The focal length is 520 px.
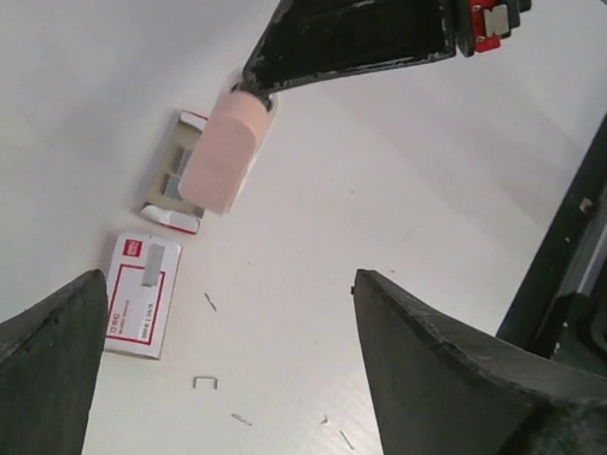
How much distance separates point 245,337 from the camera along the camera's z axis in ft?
1.025

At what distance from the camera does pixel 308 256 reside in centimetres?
34.6

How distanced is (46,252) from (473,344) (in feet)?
0.854

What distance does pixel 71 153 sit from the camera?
31.0cm

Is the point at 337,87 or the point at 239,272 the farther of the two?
the point at 337,87

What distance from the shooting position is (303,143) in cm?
37.4

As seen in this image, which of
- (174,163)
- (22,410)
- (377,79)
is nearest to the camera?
(22,410)

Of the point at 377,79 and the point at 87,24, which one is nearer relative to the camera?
the point at 87,24

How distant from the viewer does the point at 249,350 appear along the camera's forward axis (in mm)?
311

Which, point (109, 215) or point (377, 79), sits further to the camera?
point (377, 79)

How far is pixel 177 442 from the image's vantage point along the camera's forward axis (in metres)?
0.279

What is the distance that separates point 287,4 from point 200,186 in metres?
0.078

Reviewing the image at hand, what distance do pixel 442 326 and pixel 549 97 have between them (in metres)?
0.444

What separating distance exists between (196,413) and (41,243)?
13.2 cm

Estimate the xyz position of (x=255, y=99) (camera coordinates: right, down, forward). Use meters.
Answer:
(-0.019, -0.049, 0.198)

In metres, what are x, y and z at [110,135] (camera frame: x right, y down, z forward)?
(-0.125, -0.059, 0.323)

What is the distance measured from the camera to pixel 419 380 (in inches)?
4.01

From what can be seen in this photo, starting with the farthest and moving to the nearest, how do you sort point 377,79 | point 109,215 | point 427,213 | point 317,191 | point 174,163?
point 377,79 > point 427,213 > point 317,191 > point 174,163 > point 109,215

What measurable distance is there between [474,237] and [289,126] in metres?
0.160

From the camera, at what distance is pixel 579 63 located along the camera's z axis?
0.516 metres

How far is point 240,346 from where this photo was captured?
31.0 cm

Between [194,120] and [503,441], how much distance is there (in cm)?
30.3

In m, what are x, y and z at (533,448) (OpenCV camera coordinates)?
(0.027, 0.026, 0.065)
